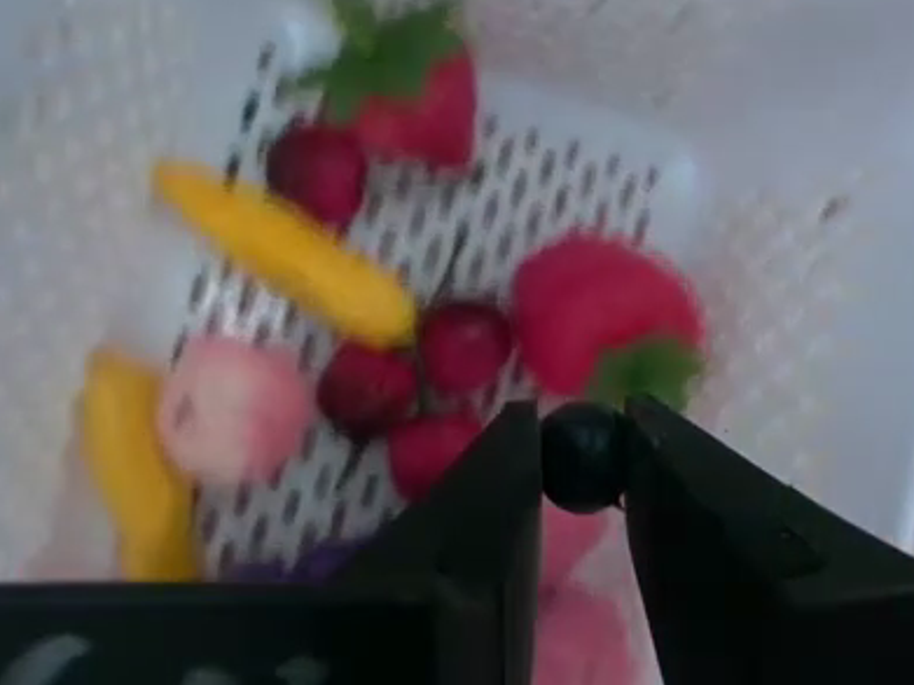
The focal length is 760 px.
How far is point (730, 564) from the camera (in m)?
0.07
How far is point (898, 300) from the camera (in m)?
0.13
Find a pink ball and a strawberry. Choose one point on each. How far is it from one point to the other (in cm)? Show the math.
Pink ball: pixel (237, 410), depth ≈ 15.6 cm
Strawberry: pixel (398, 82), depth ≈ 16.4 cm
Gap across the image ≈ 7.7 cm
Depth gap = 16.4 − 15.6 = 0.8 cm
Total distance = √(gap across the image² + depth gap²) = √(7.7² + 0.8²) = 7.7 cm
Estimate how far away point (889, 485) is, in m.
0.13
